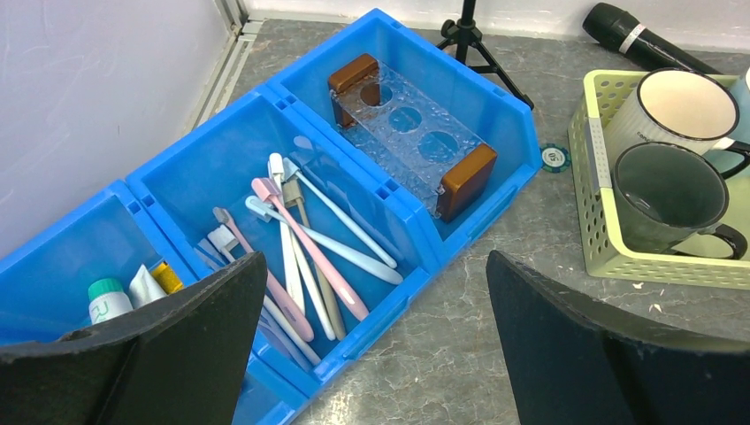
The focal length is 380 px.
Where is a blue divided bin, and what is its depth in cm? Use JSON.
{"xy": [495, 115], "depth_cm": 36.5}
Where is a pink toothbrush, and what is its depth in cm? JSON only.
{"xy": [264, 186], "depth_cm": 38.7}
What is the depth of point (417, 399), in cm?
34.1
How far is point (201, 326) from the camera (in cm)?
9.3
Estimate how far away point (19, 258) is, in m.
0.300
